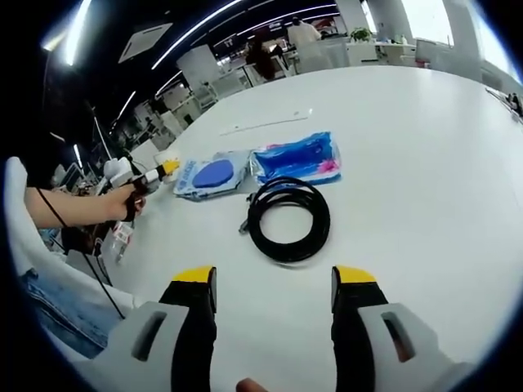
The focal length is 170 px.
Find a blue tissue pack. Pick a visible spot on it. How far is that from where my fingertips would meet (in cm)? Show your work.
Where the fingertips would meet: at (283, 261), depth: about 12.8 cm
Blue tissue pack: at (309, 159), depth: about 26.2 cm
Ahead = object depth - fingertip depth = 26.2 - 12.8 = 13.4 cm
Right of the fingertips: about 5.1 cm
Down from the fingertips: about -10.5 cm
Distance = sqrt(ahead^2 + right^2 + down^2) = sqrt(13.4^2 + 5.1^2 + (-10.5)^2) = 17.8 cm
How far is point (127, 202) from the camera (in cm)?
28.8
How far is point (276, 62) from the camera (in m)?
1.91
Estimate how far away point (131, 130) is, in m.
3.71
